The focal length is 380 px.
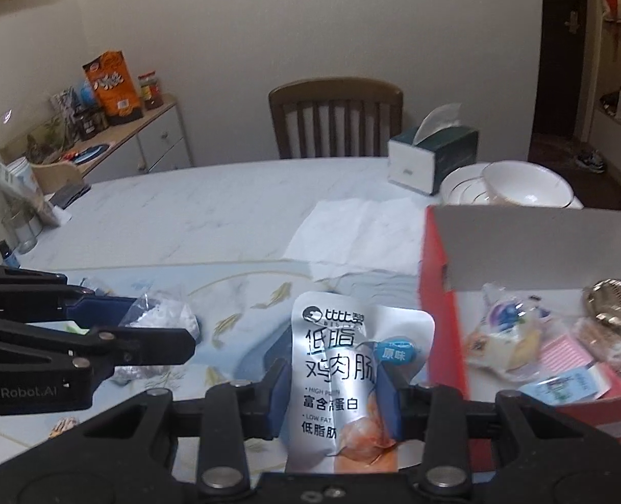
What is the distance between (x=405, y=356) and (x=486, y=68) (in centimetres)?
126.9

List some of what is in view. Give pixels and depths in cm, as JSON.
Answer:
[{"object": "silver chicken-breast pouch", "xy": [344, 363], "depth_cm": 15.5}, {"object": "wooden chair", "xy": [336, 119], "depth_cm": 127.7}, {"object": "red box", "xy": [450, 339], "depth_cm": 22.8}]

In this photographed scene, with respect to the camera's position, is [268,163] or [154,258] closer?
[154,258]

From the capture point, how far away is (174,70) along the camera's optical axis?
4.008 feet

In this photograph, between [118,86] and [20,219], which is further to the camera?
[118,86]

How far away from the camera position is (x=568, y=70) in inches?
87.90

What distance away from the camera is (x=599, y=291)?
0.292 m

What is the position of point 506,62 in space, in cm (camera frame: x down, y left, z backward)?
(-66.2, -64.9, -105.4)

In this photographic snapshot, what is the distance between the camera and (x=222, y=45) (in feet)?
3.798

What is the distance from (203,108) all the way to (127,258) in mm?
959

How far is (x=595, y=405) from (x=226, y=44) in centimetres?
136.1

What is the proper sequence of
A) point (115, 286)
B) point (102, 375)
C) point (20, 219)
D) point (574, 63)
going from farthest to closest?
point (574, 63), point (20, 219), point (115, 286), point (102, 375)

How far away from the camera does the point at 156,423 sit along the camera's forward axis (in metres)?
0.073

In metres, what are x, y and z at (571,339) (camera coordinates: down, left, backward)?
(0.086, -0.265, -0.313)

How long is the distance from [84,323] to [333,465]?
152 mm

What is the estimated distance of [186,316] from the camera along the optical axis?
0.192 meters

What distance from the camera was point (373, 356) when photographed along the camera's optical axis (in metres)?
0.158

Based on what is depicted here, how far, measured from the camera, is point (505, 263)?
36.0cm
